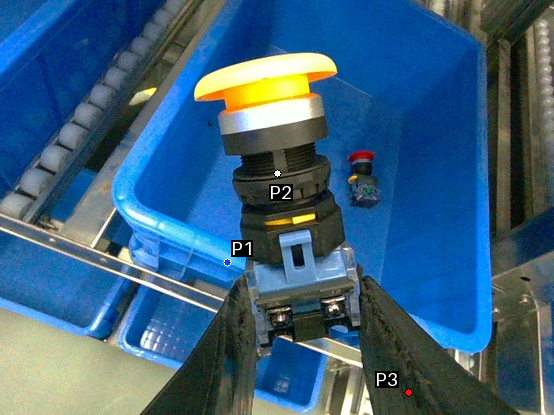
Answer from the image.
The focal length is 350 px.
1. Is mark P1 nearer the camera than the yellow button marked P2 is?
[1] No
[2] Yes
[1]
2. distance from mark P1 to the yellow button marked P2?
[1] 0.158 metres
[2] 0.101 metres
[1]
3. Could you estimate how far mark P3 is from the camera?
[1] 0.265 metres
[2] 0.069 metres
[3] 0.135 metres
[2]
